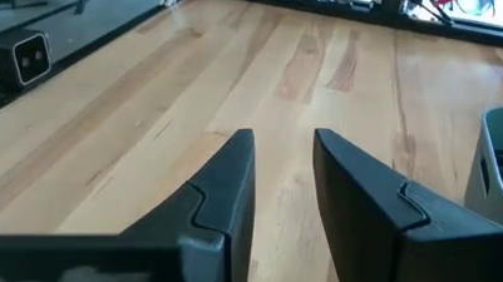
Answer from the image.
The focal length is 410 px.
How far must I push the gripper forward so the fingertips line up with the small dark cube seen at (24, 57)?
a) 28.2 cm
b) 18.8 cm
a

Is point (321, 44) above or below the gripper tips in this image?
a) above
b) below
a

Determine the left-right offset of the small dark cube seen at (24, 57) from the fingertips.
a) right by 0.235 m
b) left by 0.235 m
b

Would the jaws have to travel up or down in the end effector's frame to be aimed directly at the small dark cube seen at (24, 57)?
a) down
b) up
a

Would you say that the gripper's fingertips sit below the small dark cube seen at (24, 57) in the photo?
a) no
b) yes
b

